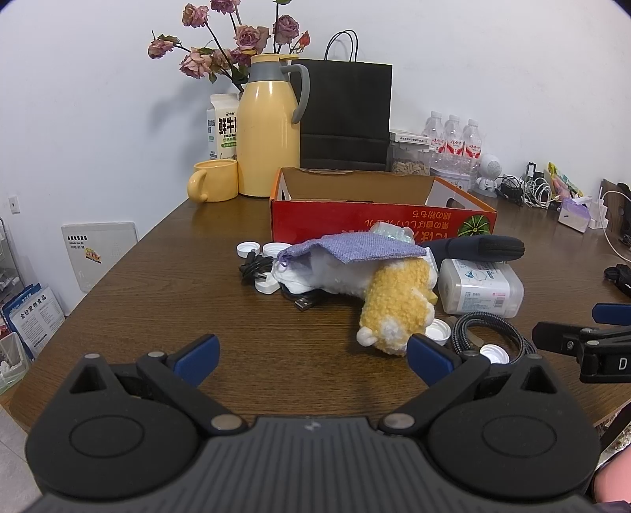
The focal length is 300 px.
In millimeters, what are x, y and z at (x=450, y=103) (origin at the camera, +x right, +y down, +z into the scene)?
(409, -480, 718)

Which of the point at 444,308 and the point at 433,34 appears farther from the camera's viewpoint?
the point at 433,34

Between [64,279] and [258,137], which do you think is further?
[64,279]

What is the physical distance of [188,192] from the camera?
1.695ft

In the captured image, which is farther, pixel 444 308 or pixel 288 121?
pixel 288 121

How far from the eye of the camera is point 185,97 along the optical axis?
71.4 centimetres

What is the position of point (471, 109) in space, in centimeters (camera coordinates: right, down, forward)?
(48.4, -47.5, 72.0)

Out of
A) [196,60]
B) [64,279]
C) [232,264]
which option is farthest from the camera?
[64,279]

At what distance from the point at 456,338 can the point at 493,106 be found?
0.864 metres

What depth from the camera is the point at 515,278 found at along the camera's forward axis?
0.844 feet

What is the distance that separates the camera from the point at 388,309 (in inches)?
8.30

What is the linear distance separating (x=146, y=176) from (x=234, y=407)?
0.900m

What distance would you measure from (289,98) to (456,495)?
62.7 centimetres

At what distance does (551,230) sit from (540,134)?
45.2 centimetres

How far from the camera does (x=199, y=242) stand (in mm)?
407

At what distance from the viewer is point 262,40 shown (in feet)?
1.627

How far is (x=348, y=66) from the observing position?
1.969 feet

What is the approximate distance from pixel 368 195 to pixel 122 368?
0.558 metres

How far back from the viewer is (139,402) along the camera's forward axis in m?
0.058

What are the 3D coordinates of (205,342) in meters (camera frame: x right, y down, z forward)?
(-0.048, 0.034, 0.120)

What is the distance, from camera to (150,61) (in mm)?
645

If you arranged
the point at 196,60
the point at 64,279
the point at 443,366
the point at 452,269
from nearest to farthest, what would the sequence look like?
the point at 443,366 < the point at 452,269 < the point at 196,60 < the point at 64,279

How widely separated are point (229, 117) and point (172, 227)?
31.1cm
